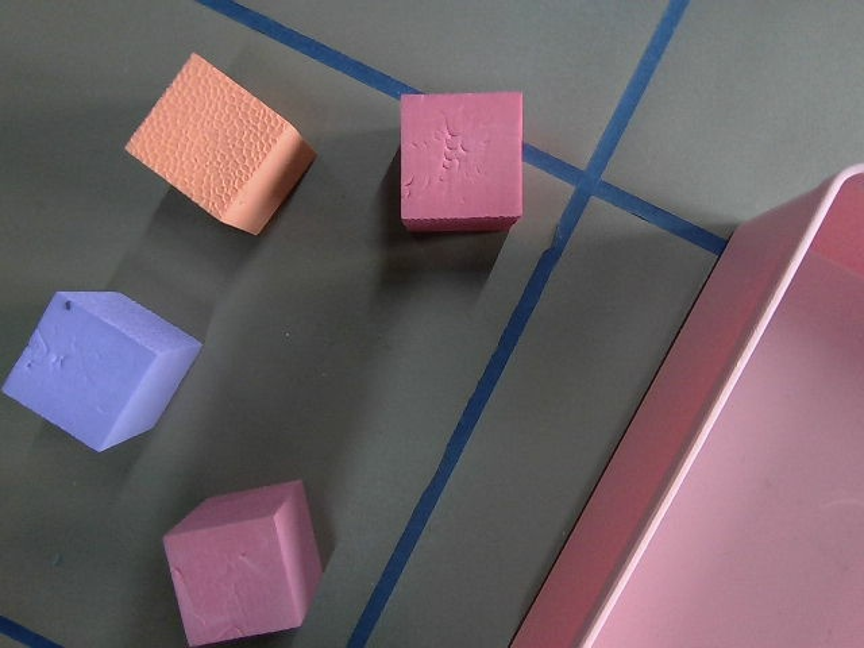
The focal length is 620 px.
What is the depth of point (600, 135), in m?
0.361
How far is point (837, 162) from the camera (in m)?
0.357
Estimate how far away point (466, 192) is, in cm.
30.8
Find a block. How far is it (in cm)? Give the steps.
Location: (208, 135)
Edges: (159, 101), (286, 195)
Apparent size = √((286 − 159)² + (195 − 101)²) = 158 px
True size ≈ 8.0 cm
Distance from the camera = focal length × true size ÷ apparent size = 620 × 8.0 ÷ 158 = 31.4 cm
